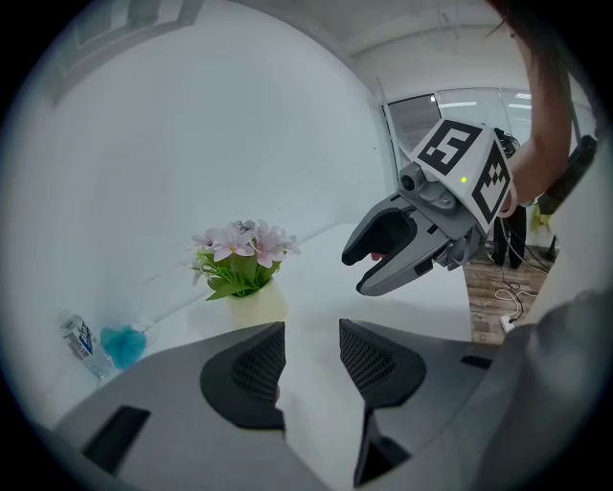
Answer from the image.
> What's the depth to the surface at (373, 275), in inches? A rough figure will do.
5 inches
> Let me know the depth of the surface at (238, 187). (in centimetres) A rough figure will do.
46 centimetres
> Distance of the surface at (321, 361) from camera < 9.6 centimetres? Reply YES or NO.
NO
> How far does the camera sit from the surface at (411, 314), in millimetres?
198 millimetres
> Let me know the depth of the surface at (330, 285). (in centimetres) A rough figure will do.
33 centimetres
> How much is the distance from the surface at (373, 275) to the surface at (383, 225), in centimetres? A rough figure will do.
8 centimetres
